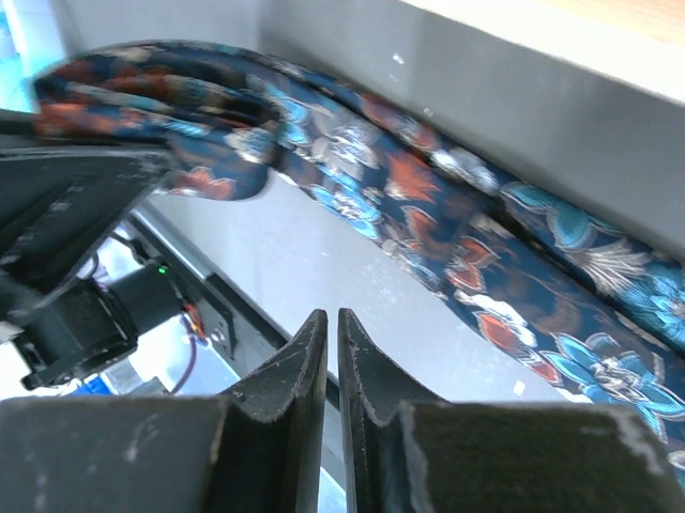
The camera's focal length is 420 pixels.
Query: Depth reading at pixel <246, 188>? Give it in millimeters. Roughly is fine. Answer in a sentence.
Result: I'd estimate 195 millimeters.
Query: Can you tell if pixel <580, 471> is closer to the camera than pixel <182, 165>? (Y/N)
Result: Y.
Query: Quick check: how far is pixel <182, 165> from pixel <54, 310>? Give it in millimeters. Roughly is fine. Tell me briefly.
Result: approx 270 millimeters
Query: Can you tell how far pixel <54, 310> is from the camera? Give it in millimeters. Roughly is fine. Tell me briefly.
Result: Approximately 364 millimeters.
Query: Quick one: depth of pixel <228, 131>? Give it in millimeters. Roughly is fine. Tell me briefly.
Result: Close to 176 millimeters.
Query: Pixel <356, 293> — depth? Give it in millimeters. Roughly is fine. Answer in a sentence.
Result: The depth is 235 millimeters.
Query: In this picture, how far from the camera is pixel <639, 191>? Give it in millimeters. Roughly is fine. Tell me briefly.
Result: About 113 millimeters.
